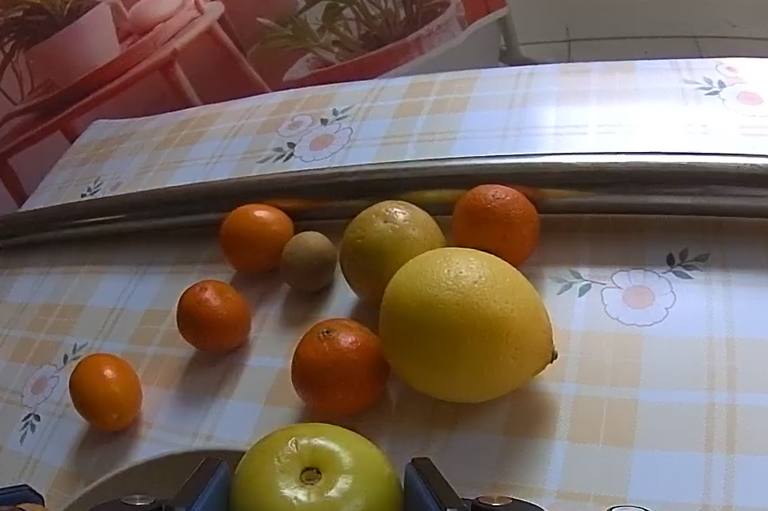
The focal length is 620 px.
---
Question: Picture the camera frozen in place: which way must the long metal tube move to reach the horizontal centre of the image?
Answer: left

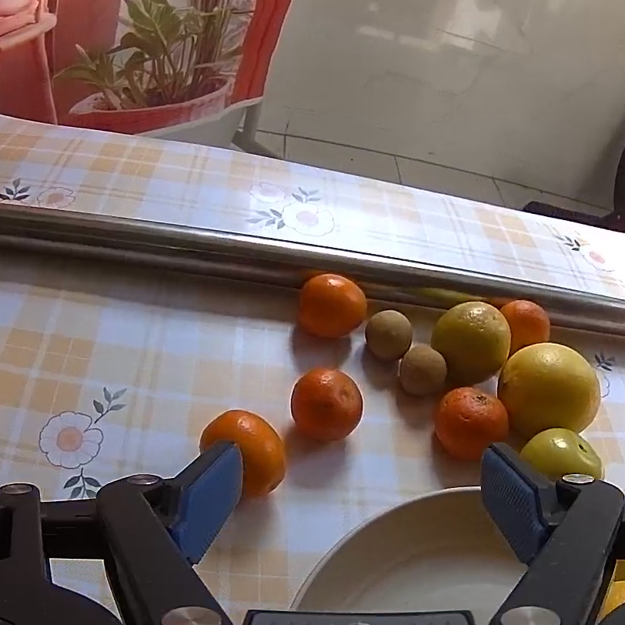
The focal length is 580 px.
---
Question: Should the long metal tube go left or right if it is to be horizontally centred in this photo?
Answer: right

